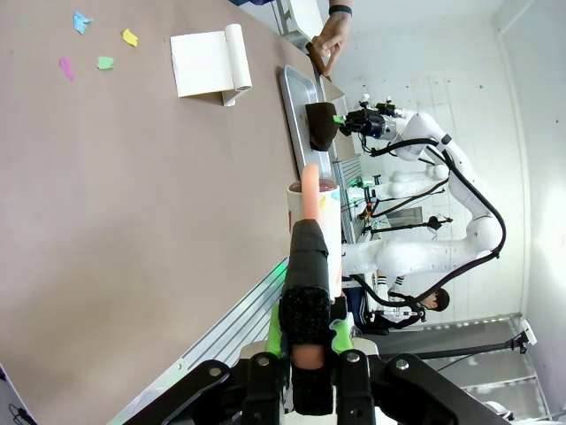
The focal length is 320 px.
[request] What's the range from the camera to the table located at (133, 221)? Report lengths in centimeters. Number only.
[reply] 34.1
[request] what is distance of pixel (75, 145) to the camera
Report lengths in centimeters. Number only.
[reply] 27.4
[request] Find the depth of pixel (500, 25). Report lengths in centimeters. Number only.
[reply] 275.9
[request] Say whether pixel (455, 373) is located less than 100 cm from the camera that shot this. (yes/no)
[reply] no
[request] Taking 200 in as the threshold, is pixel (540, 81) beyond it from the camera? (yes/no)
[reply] no
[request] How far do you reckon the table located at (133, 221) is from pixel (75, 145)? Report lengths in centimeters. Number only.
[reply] 11.0
